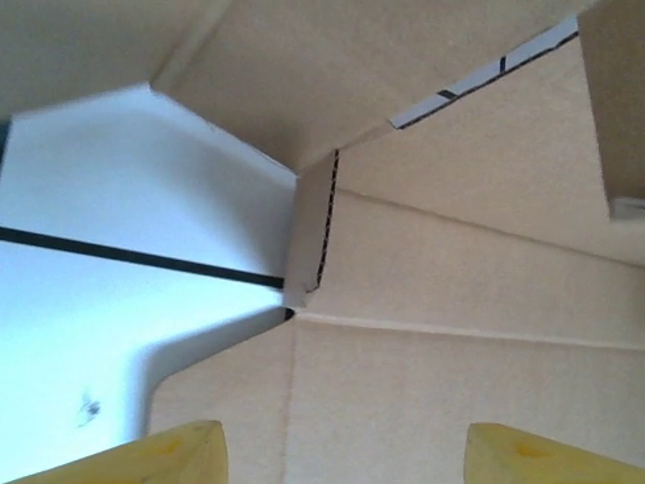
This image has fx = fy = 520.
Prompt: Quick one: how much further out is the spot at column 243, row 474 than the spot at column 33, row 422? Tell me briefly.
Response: By about 0.029 m.

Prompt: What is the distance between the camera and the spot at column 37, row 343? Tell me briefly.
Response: Depth: 0.151 m.

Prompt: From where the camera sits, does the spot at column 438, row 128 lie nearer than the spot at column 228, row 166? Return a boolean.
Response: true

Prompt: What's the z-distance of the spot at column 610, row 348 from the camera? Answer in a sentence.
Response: That's 0.290 m.

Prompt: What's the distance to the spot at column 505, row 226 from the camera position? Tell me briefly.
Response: Roughly 0.243 m from the viewpoint.

